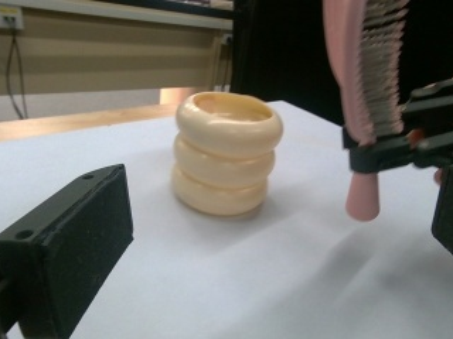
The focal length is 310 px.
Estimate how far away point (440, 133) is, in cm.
23.6
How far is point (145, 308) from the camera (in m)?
0.205
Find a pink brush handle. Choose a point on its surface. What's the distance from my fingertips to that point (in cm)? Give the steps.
Where the fingertips would meet: pixel (276, 175), depth ≈ 11.2 cm
Pink brush handle: pixel (363, 205), depth ≈ 25.9 cm
Ahead = object depth - fingertip depth = 25.9 - 11.2 = 14.7 cm
Right of the fingertips ≈ 8.6 cm
Down from the fingertips ≈ 2.8 cm
Total distance = √(ahead² + right² + down²) = √(14.7² + 8.6² + 2.8²) = 17.3 cm
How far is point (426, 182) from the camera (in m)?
0.459
